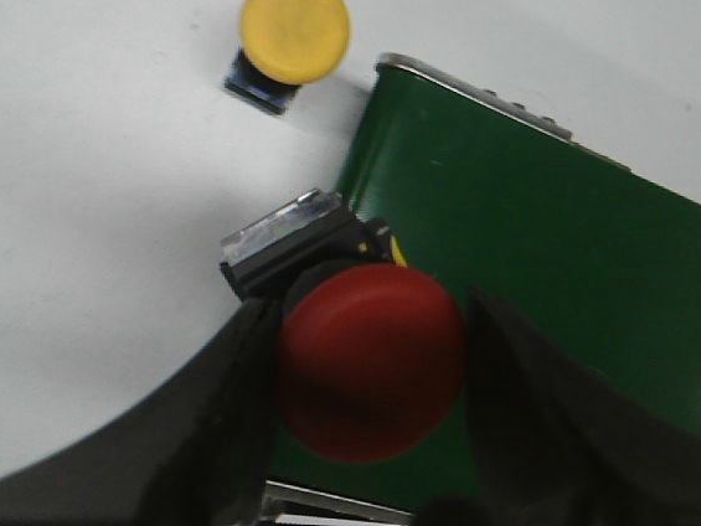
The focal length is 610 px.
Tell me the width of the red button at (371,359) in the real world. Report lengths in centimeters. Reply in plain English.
The breadth of the red button at (371,359) is about 3.5 centimeters.
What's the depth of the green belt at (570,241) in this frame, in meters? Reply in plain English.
Looking through the camera, the green belt at (570,241) is about 0.243 meters away.
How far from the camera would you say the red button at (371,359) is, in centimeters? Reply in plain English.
From the viewpoint of this photo, the red button at (371,359) is 10.9 centimeters away.
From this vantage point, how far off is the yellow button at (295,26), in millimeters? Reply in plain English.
The yellow button at (295,26) sits 206 millimeters from the camera.
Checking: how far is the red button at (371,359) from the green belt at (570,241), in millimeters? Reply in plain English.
A straight line from the red button at (371,359) to the green belt at (570,241) would be 156 millimeters long.
